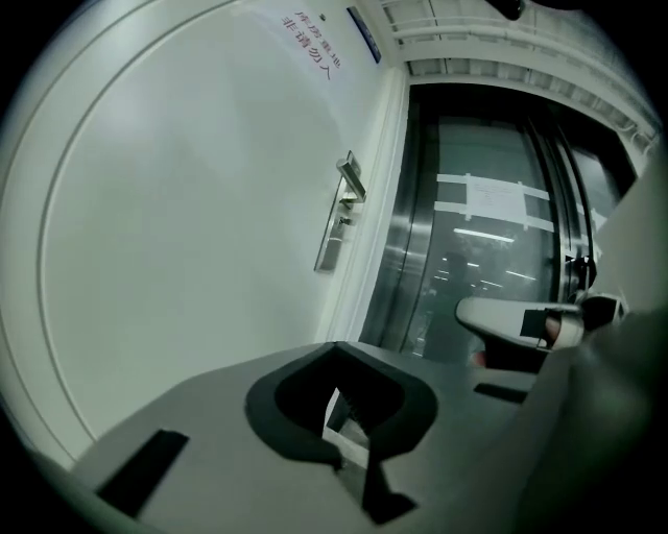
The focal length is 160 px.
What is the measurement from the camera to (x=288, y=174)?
24.9 cm

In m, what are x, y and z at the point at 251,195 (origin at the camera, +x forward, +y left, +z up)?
(0.205, 0.122, 0.105)

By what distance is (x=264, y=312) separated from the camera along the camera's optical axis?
0.270 metres

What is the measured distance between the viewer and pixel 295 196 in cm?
27.6

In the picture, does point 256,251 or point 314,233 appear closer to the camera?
point 256,251

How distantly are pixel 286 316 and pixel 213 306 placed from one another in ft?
0.512

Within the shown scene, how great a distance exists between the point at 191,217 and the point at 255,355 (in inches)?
10.19

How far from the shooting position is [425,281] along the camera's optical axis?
67.7cm

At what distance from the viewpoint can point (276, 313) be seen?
0.293m

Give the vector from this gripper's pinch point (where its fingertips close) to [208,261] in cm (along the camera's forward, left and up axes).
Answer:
(6.5, 17.2, 6.0)

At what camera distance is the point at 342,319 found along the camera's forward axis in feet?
1.524

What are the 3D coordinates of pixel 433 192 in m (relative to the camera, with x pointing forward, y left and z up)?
(0.698, -0.520, 0.388)

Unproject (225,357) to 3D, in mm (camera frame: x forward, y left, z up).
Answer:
(211, 180, -151)

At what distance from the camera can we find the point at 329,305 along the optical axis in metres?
0.439

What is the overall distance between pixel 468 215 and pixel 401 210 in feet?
1.115

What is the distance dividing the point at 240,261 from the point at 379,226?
1.400ft

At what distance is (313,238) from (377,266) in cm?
38.2

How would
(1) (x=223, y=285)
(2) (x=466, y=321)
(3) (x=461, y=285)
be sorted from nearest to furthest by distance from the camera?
(2) (x=466, y=321)
(1) (x=223, y=285)
(3) (x=461, y=285)

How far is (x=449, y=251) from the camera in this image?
2.098ft

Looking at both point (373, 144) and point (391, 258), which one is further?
point (391, 258)

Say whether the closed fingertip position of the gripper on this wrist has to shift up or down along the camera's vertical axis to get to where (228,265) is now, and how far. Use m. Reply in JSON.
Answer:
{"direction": "up", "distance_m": 0.055}

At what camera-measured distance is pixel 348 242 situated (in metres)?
0.432

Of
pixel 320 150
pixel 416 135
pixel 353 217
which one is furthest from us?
pixel 416 135

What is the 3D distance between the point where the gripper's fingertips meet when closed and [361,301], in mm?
497

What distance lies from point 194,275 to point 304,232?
0.210 m

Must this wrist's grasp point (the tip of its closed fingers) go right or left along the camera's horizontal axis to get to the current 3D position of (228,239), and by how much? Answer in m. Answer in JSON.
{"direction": "left", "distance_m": 0.154}

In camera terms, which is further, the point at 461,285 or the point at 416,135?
the point at 416,135
